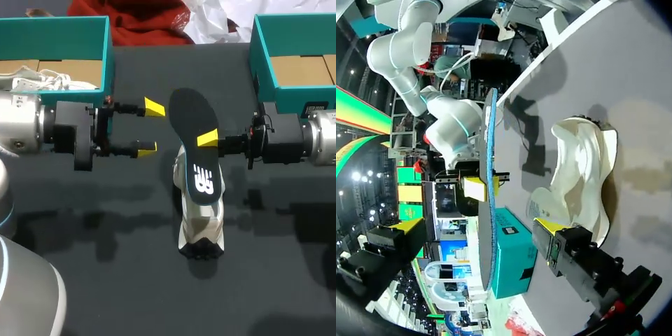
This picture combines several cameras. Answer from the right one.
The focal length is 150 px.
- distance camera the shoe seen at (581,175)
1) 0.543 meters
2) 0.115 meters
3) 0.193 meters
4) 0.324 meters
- 3
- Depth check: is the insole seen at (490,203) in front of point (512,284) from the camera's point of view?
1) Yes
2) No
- 1
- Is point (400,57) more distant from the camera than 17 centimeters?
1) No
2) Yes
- 2
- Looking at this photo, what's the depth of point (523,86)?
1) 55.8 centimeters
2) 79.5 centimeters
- 1
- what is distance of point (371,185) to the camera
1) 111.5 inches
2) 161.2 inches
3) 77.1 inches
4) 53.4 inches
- 2
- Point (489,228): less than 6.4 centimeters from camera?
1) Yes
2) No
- 2
